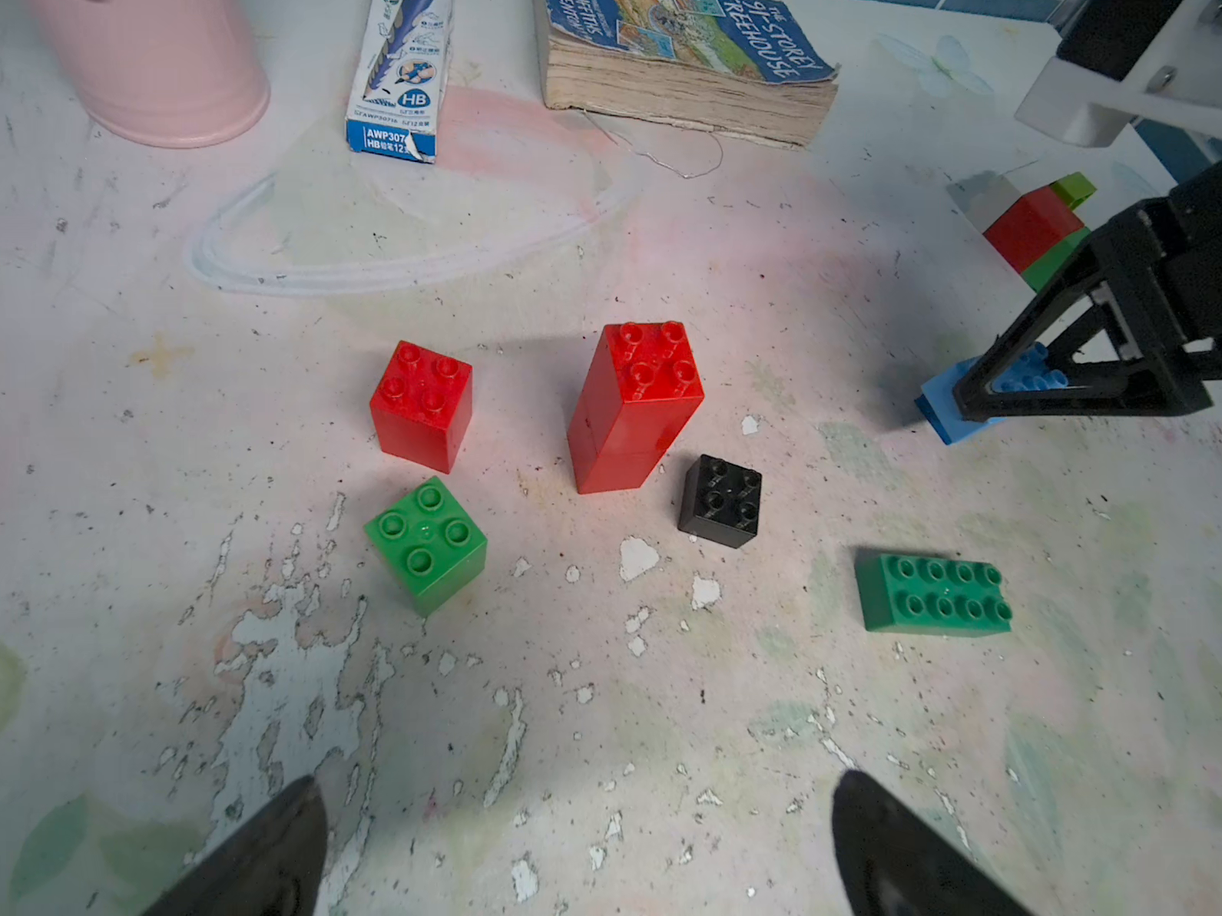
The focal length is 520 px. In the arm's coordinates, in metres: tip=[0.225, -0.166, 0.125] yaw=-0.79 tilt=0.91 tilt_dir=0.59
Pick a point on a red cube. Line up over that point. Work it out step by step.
Red cube: at (423, 395)
Where the gripper would land: (509, 755)
Error right in the picture ≈ -0.044 m
Error up in the picture ≈ 0.120 m
Picture right, in the arm's axes = (cos(yaw), sin(yaw)) = (cos(-0.79), sin(-0.79)) = (0.704, -0.710)
Picture up, in the arm's axes = (-sin(yaw), cos(yaw)) = (0.710, 0.704)
Move = error right × picture right + error up × picture up = -0.044 × (0.704, -0.710) + 0.120 × (0.710, 0.704) = (0.054, 0.116) m
New position = tip + move = (0.225, -0.166) + (0.054, 0.116) = (0.279, -0.050) m
Distance to move = √(0.054² + 0.116²) = 0.128 m
Lined up already (within 0.02 m)? 0.128 ≥ 0.02, so no
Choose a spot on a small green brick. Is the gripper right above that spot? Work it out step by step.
Small green brick: at (428, 540)
Where the gripper would land: (509, 755)
Error right in the picture ≈ -0.036 m
Error up in the picture ≈ 0.067 m
Picture right, in the arm's axes = (cos(yaw), sin(yaw)) = (cos(-0.79), sin(-0.79)) = (0.704, -0.710)
Picture up, in the arm's axes = (-sin(yaw), cos(yaw)) = (0.710, 0.704)
Move = error right × picture right + error up × picture up = -0.036 × (0.704, -0.710) + 0.067 × (0.710, 0.704) = (0.022, 0.073) m
New position = tip + move = (0.225, -0.166) + (0.022, 0.073) = (0.247, -0.093) m
Distance to move = √(0.022² + 0.073²) = 0.076 m
Lined up (within 0.02 m)? 0.076 ≥ 0.02, so no
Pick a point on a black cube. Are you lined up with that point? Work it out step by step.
Black cube: at (720, 491)
Where the gripper would land: (509, 755)
Error right in the picture ≈ 0.088 m
Error up in the picture ≈ 0.100 m
Picture right, in the arm's axes = (cos(yaw), sin(yaw)) = (cos(-0.79), sin(-0.79)) = (0.704, -0.710)
Picture up, in the arm's axes = (-sin(yaw), cos(yaw)) = (0.710, 0.704)
Move = error right × picture right + error up × picture up = 0.088 × (0.704, -0.710) + 0.100 × (0.710, 0.704) = (0.133, 0.008) m
New position = tip + move = (0.225, -0.166) + (0.133, 0.008) = (0.358, -0.158) m
Distance to move = √(0.133² + 0.008²) = 0.133 m
Lined up (within 0.02 m)? 0.133 ≥ 0.02, so no
